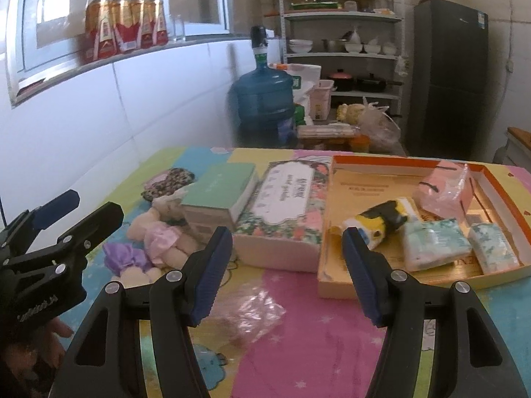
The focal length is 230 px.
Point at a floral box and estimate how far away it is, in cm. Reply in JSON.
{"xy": [284, 207], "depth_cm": 22.2}
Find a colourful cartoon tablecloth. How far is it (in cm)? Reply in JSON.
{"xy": [367, 343], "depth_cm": 14.4}
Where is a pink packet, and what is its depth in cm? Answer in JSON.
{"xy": [444, 191], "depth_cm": 24.5}
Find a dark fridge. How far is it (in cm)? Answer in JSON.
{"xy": [450, 75], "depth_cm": 130.1}
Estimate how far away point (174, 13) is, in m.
0.599
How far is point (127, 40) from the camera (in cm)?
35.5
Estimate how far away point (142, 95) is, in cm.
45.4
